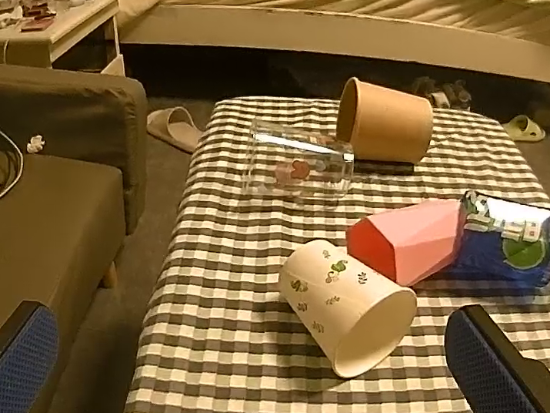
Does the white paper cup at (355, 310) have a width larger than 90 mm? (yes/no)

No.

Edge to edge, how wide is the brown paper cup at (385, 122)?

75 mm.

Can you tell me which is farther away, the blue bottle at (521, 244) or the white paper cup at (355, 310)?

The blue bottle.

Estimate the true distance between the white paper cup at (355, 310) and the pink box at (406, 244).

81 mm.

